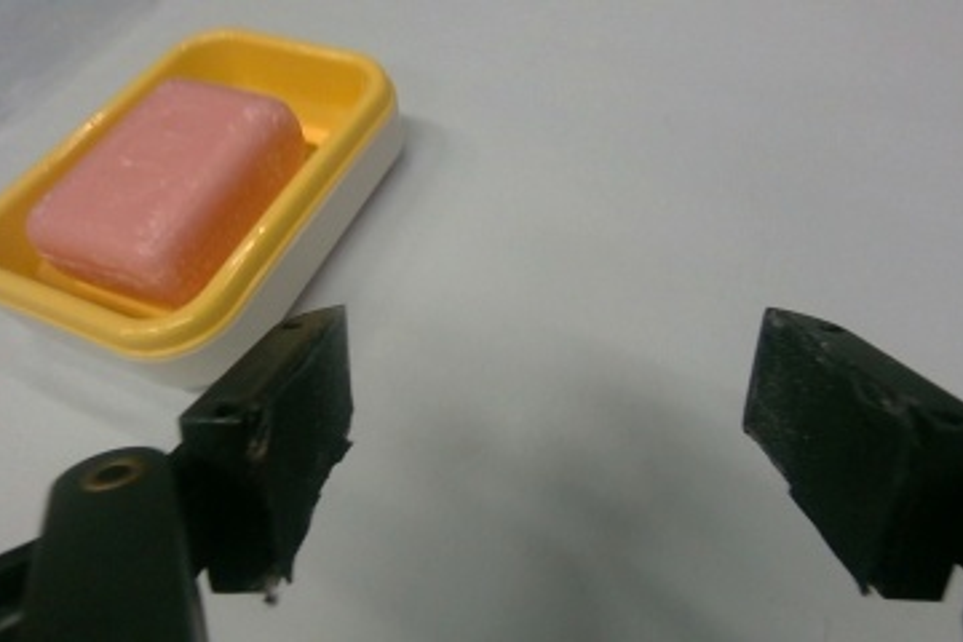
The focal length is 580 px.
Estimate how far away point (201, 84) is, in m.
0.197
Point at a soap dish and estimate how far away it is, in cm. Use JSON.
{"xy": [177, 343], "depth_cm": 15.1}
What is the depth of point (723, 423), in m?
0.166
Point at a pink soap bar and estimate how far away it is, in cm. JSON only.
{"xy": [143, 218], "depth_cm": 16.4}
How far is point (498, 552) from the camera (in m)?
0.151
